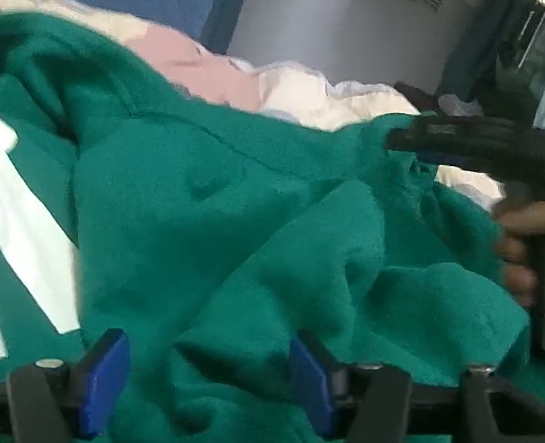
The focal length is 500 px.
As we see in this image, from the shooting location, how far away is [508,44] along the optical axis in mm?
1814

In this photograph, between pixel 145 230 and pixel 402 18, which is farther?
pixel 402 18

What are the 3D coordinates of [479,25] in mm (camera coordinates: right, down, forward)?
(1046, -957, 2255)

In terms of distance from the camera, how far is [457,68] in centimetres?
241.4

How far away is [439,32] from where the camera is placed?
7.912 ft

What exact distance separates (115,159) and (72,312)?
0.086 m

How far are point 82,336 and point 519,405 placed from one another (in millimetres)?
161

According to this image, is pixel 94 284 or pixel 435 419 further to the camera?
pixel 94 284

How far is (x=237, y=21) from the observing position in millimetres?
2362

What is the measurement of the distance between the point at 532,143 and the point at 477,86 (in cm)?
236.7

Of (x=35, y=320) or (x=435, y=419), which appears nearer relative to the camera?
(x=435, y=419)

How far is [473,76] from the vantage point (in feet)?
7.693

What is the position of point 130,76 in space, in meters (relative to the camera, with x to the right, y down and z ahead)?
(-0.086, -0.090, 0.297)

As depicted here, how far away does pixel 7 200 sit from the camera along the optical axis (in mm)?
192

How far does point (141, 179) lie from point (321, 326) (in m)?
0.120

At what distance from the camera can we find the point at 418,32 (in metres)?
2.410

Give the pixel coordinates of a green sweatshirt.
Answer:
(245, 232)

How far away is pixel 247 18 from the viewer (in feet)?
7.729
